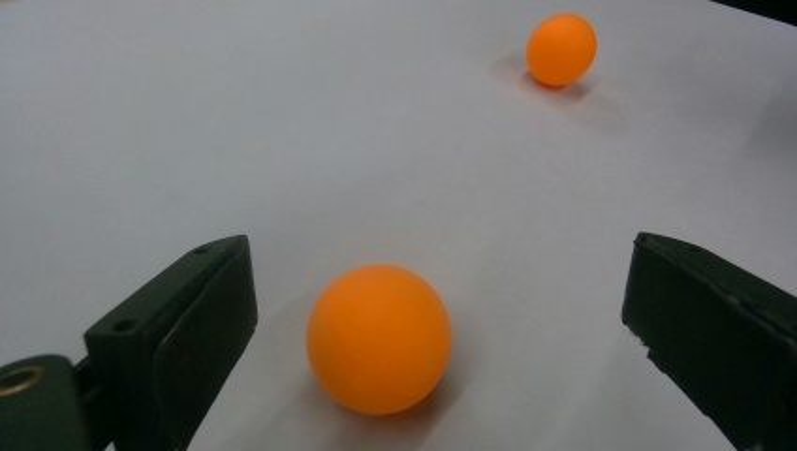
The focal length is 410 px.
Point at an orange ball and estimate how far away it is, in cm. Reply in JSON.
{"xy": [376, 326], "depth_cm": 10.0}
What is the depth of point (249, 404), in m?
0.120
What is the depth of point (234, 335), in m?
0.082
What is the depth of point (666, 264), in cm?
7.1
